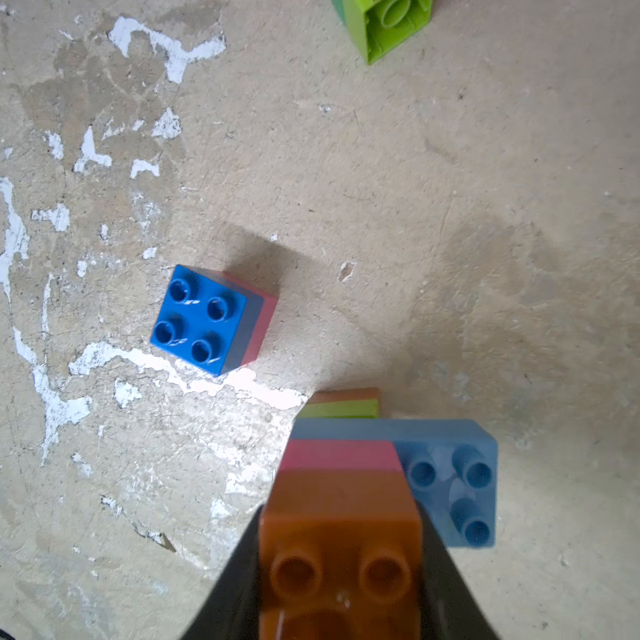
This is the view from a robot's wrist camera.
[request] Seen in this image, does the long blue brick at pixel x=448, y=452 lie right or left of the gripper?
[reply] right
[request] If the long blue brick at pixel x=448, y=452 stays put, which way does the orange lego brick at pixel x=341, y=521 go to reach it, right or left?
[reply] right
[request] Depth relative to the camera, the orange lego brick at pixel x=341, y=521 vs the long blue brick at pixel x=448, y=452: closer or farther?
[reply] closer
[request] So the gripper's too far from the orange lego brick at pixel x=341, y=521 — which way should it move in the image, up or down?
[reply] up
